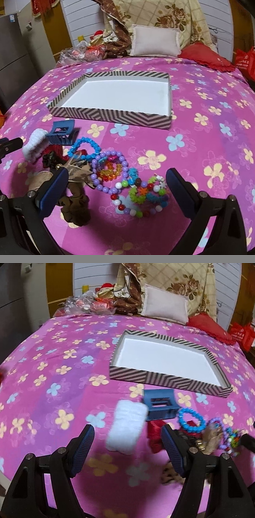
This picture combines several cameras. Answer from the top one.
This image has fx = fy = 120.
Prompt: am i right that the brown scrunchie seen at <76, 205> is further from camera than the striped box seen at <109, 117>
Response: nope

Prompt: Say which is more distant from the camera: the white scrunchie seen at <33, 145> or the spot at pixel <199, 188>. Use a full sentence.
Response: Between the white scrunchie seen at <33, 145> and the spot at pixel <199, 188>, the more distant from the lens is the white scrunchie seen at <33, 145>.

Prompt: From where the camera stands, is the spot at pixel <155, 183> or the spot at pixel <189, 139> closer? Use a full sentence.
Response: From the camera's viewpoint, the closer of the spot at pixel <155, 183> and the spot at pixel <189, 139> is the spot at pixel <155, 183>.

